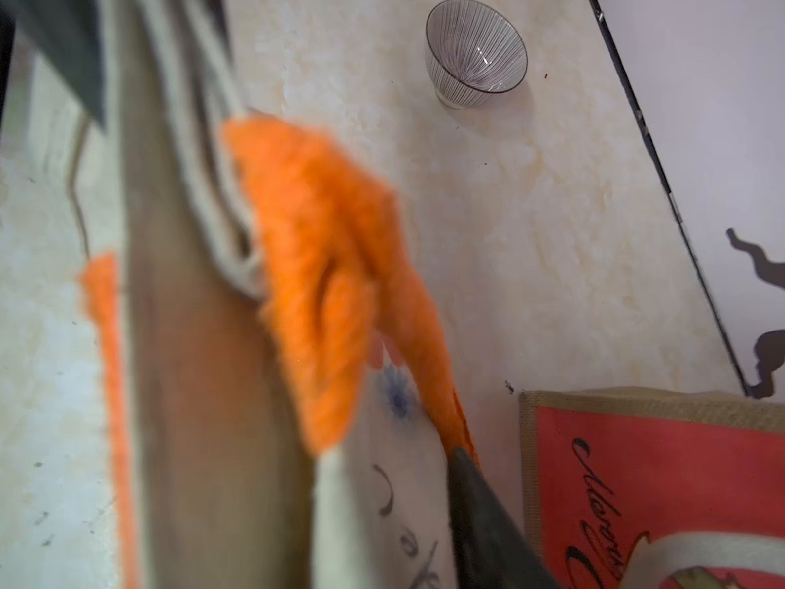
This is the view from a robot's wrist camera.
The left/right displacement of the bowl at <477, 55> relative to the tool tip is 10 centimeters to the right.
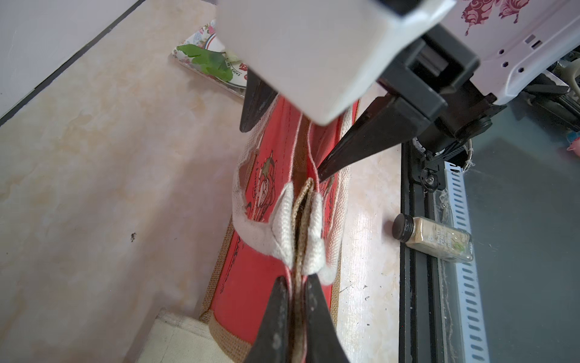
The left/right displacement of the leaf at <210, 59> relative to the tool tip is 17 centimeters to the left.
